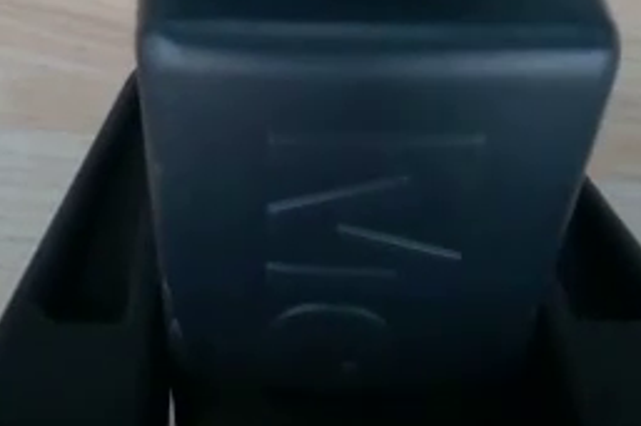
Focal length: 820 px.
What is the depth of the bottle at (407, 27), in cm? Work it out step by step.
Actual size ~ 3.6 cm
Endpoints: (138, 27), (614, 27)
Apparent size = 614 - 138 = 476 px
Distance from the camera = focal length * actual size / apparent size = 820 * 3.6 / 476 = 6.2 cm
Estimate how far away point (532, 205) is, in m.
0.068
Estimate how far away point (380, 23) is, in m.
0.061
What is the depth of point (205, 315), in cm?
7.6
